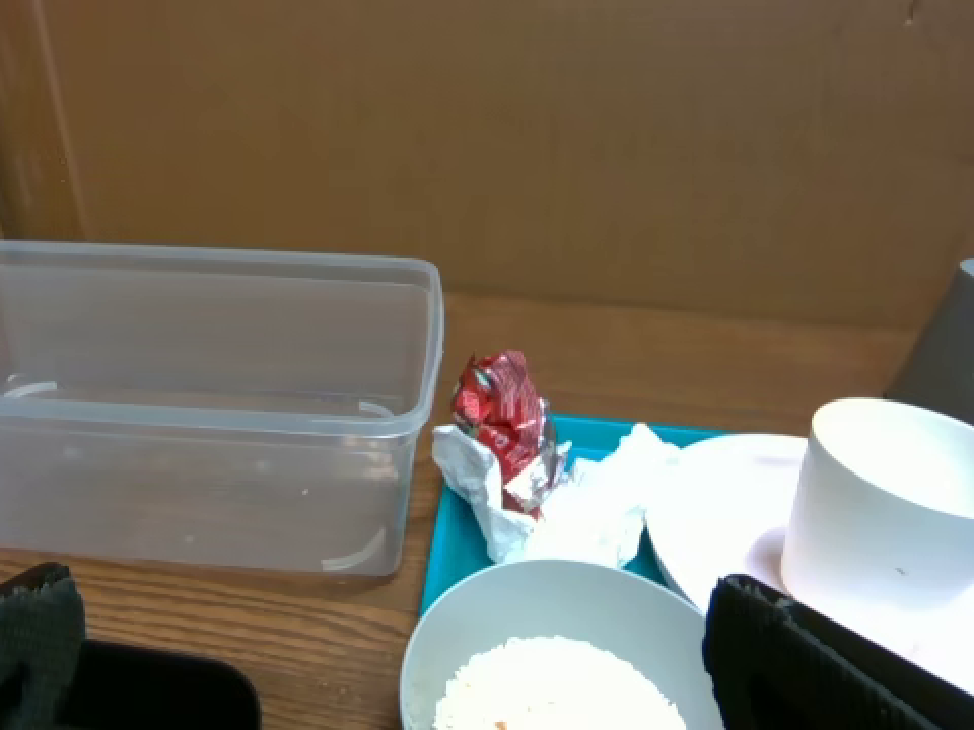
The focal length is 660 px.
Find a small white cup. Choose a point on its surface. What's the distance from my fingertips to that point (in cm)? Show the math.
Where the fingertips would meet: at (389, 600), depth ≈ 9.5 cm
Small white cup: at (895, 509), depth ≈ 23.6 cm
Forward = object depth - fingertip depth = 23.6 - 9.5 = 14.1 cm
Right of the fingertips ≈ 18.2 cm
Down from the fingertips ≈ 1.8 cm
Total distance = √(forward² + right² + down²) = √(14.1² + 18.2² + 1.8²) = 23.1 cm
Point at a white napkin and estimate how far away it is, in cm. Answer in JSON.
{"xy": [589, 526], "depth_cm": 31.0}
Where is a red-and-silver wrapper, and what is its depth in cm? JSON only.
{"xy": [500, 408], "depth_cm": 35.8}
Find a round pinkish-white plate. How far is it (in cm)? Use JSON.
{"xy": [721, 509], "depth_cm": 34.7}
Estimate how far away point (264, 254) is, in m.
0.418
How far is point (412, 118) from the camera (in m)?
0.562
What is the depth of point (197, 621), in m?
0.294
